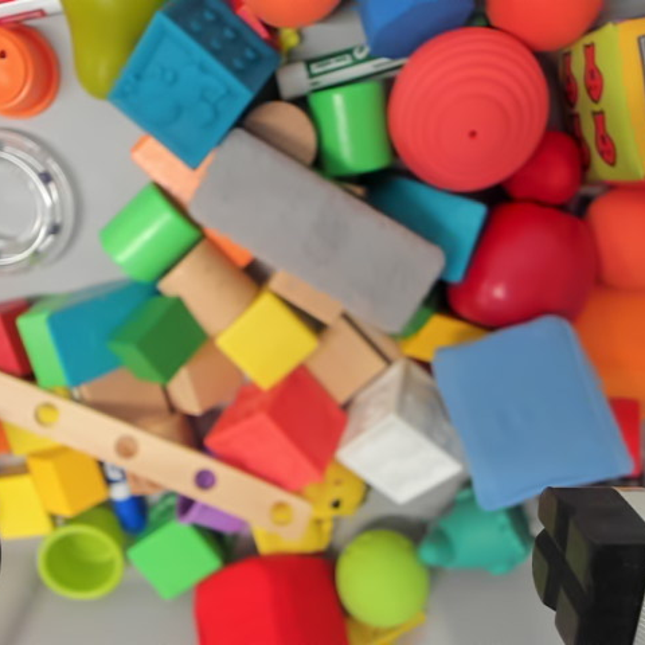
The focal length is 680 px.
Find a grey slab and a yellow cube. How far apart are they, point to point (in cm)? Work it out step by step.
Grey slab: at (315, 243), depth ≈ 35.1 cm
Yellow cube: at (265, 340), depth ≈ 39.6 cm
Gap in the image plane ≈ 5.8 cm
Depth gap = 39.6 − 35.1 = 4.5 cm
Distance = √(gap in the image plane² + depth gap²) = √(5.8² + 4.5²) = 7.3 cm
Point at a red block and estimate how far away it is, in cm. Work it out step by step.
Location: (269, 602)
Edge pixels: (194, 599), (339, 599)
Span in pixels = 339 − 194 = 145 px
Real span ≈ 9.7 cm
Distance from the camera = focal length × real span ÷ span in pixels = 680 × 9.7 ÷ 145 = 45.5 cm
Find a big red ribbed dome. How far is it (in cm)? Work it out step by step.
Location: (470, 109)
Edge pixels: (389, 109), (548, 109)
Span in pixels = 548 − 389 = 159 px
Real span ≈ 8.0 cm
Distance from the camera = focal length × real span ÷ span in pixels = 680 × 8.0 ÷ 159 = 34.2 cm
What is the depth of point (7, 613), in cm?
49.3
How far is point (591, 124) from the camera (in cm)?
36.4
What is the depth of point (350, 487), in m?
0.44
